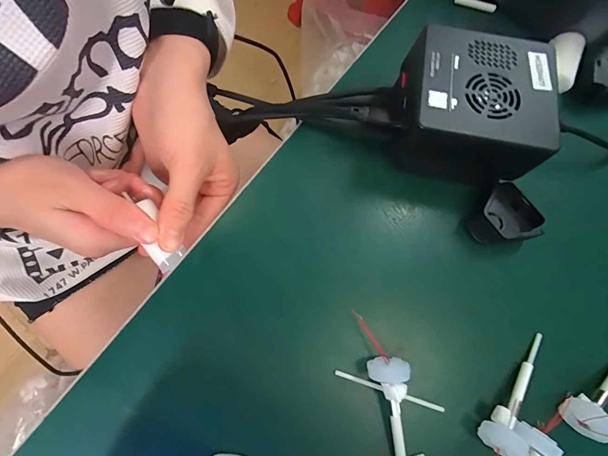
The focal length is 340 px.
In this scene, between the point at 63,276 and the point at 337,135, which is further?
the point at 63,276

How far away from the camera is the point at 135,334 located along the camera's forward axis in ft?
0.607

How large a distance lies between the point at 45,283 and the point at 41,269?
2.6cm

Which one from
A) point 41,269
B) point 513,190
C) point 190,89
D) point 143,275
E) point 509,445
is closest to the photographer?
point 509,445

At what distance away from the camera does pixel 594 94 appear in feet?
0.835

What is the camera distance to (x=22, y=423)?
35.2 centimetres

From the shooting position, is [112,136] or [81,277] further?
[81,277]

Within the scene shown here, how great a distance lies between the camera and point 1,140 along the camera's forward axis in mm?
179

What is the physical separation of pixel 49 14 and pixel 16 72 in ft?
0.099

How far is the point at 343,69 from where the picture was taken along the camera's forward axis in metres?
0.914

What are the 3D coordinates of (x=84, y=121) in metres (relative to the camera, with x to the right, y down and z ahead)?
(-0.154, -0.074, 0.223)

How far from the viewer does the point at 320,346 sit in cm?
19.9

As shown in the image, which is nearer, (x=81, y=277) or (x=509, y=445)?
(x=509, y=445)

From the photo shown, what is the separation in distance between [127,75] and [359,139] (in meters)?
0.153

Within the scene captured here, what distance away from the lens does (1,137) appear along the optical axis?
0.179m

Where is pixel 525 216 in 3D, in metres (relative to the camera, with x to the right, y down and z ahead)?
(0.136, -0.007, 0.231)

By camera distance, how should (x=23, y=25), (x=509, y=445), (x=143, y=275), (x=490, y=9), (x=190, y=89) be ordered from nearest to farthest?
(x=23, y=25) < (x=509, y=445) < (x=190, y=89) < (x=490, y=9) < (x=143, y=275)

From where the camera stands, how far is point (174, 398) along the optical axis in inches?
7.04

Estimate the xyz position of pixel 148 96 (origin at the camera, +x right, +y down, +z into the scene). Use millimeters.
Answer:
(-102, -85, 212)

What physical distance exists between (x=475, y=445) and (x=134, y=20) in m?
0.297

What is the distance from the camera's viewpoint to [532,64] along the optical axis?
0.693ft

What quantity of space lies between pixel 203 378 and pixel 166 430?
0.099ft

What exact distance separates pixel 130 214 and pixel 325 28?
28.03 inches
